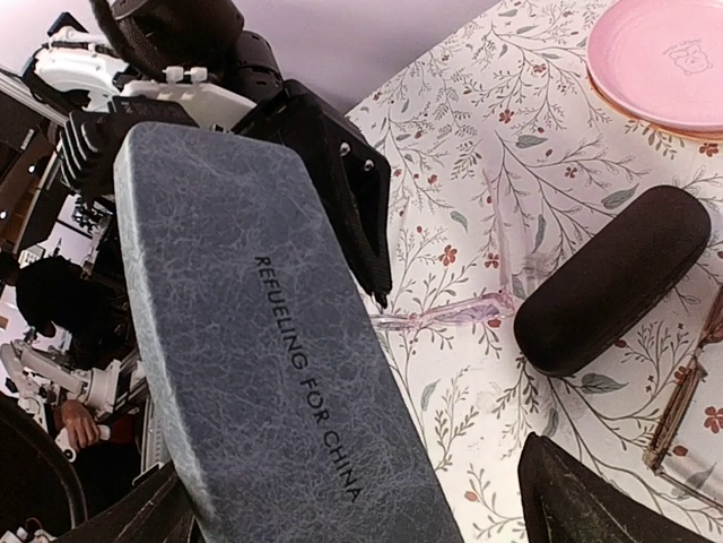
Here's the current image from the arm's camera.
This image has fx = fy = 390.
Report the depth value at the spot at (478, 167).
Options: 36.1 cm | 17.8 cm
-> 36.1 cm
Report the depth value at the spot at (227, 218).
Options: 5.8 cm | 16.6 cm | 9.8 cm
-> 9.8 cm
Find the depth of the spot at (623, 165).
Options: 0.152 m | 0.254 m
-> 0.254 m
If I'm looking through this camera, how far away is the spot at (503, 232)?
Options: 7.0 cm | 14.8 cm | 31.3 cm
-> 31.3 cm
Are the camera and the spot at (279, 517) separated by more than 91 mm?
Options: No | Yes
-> No
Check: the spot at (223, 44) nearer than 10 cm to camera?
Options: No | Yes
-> No
